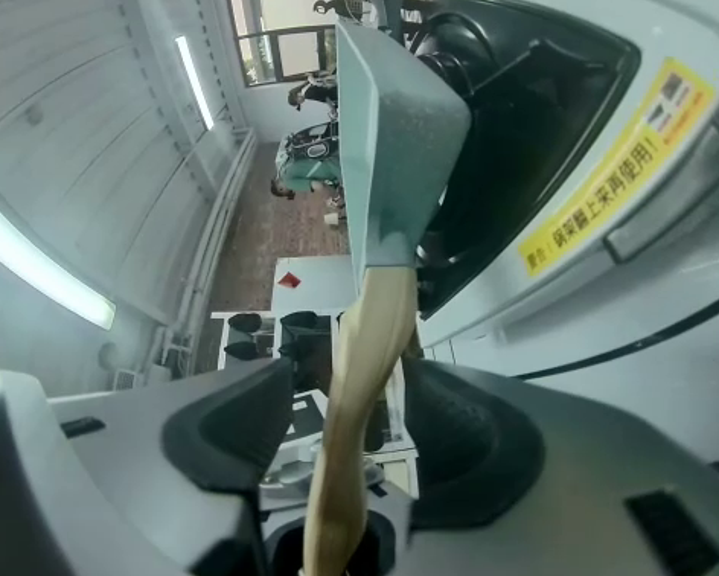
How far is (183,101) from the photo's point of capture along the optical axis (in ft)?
5.799

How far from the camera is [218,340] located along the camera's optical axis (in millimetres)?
2283

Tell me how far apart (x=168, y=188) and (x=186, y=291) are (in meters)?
1.250

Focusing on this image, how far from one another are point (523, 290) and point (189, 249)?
3353mm

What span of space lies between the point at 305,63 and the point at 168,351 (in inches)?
184.86

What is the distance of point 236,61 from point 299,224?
319.2 cm

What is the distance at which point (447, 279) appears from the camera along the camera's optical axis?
0.153 metres

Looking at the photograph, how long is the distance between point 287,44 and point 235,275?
3.895m

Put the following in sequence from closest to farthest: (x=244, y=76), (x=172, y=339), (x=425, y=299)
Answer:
(x=425, y=299), (x=172, y=339), (x=244, y=76)

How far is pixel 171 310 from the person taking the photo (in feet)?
7.001

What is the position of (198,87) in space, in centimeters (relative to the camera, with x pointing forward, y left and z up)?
(170.4, 191.2, 228.9)

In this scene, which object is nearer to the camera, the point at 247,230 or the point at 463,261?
the point at 463,261

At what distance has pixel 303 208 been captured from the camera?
10.423 feet

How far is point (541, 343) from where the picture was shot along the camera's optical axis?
151mm

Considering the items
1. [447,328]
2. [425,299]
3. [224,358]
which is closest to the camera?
[447,328]

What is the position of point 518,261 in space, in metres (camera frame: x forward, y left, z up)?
(0.082, -0.064, 0.009)

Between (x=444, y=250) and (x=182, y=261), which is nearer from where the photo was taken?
(x=444, y=250)

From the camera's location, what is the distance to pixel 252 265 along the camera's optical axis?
107.65 inches

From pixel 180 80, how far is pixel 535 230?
11.785 ft

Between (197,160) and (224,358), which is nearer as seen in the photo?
(224,358)

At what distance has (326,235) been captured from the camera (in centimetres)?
297.3

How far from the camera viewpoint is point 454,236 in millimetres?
136

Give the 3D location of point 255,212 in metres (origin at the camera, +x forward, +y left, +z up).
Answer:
(3.122, 1.580, 1.105)
